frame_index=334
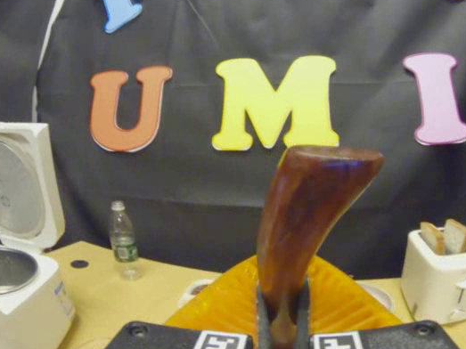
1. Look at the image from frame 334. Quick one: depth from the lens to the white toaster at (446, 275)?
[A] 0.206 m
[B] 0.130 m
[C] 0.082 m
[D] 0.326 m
D
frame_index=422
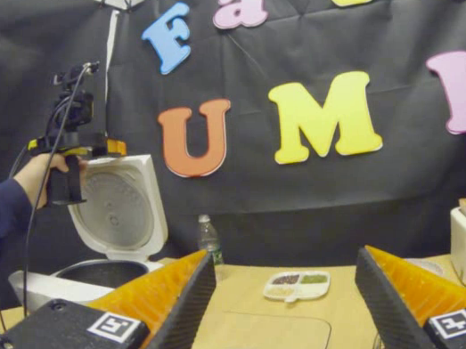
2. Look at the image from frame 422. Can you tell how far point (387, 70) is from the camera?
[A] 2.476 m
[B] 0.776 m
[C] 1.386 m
B
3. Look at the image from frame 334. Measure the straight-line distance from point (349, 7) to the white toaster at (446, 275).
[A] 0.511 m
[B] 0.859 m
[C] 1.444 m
B
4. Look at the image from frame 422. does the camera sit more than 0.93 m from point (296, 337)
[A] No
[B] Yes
A
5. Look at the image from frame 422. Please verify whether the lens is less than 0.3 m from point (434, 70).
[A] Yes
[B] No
B
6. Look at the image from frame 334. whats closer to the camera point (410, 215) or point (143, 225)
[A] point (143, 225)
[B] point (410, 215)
B
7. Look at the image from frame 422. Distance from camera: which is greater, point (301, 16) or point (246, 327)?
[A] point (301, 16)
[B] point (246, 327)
A
